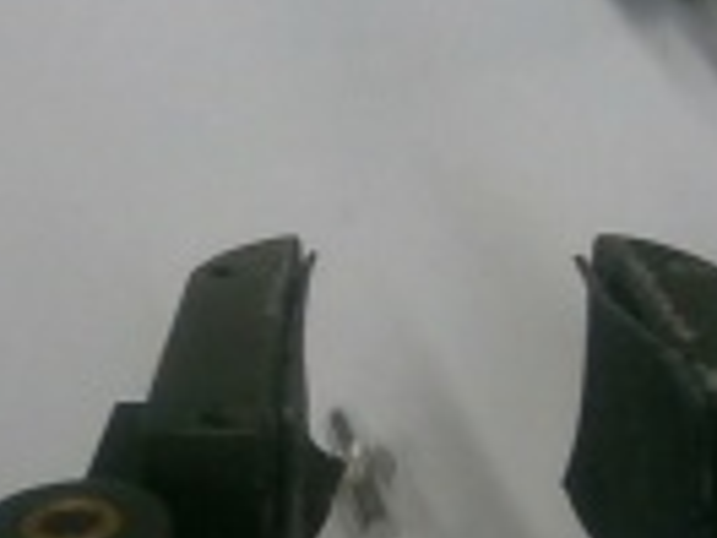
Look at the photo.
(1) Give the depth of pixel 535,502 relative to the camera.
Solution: Approx. 13.8cm.
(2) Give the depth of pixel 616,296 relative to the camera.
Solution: Approx. 9.8cm.
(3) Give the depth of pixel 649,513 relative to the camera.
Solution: Approx. 8.7cm.
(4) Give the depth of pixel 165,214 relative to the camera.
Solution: Approx. 16.0cm.
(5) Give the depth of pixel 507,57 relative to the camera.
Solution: Approx. 16.4cm.
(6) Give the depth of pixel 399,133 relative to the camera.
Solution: Approx. 16.1cm.
